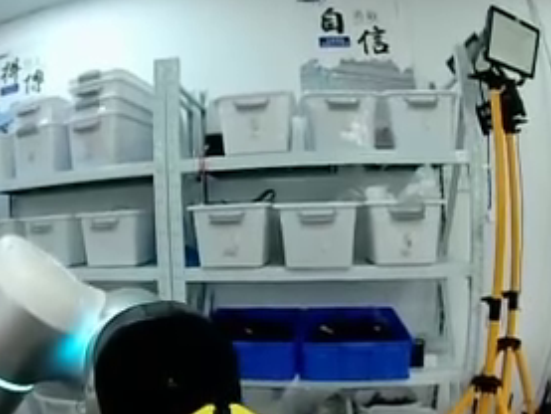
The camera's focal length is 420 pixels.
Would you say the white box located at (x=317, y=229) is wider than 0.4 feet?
Yes
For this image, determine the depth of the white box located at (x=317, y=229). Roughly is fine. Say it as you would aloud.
Five feet
